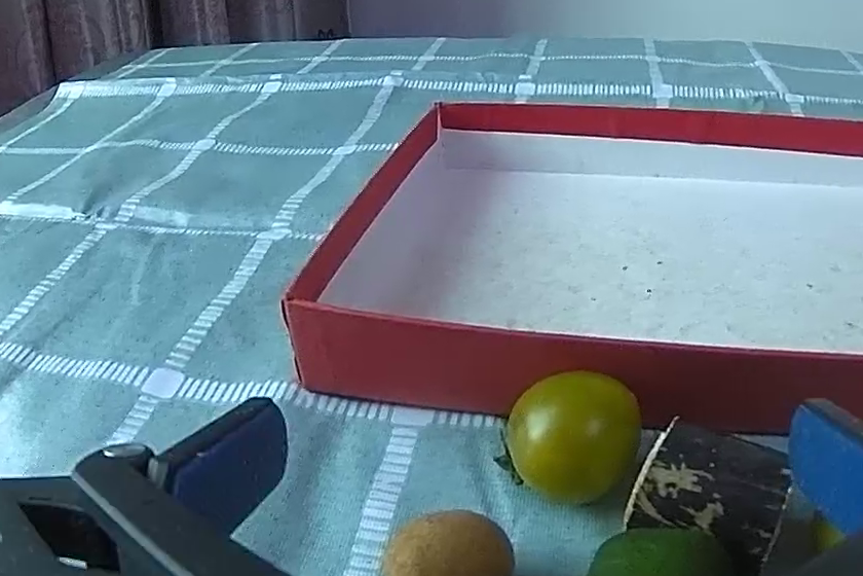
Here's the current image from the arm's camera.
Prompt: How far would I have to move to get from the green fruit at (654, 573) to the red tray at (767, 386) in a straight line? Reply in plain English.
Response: About 78mm.

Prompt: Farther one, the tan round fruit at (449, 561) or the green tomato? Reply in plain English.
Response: Probably the green tomato.

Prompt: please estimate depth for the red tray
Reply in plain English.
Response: 203mm, roughly.

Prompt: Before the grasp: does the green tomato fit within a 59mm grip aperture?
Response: yes

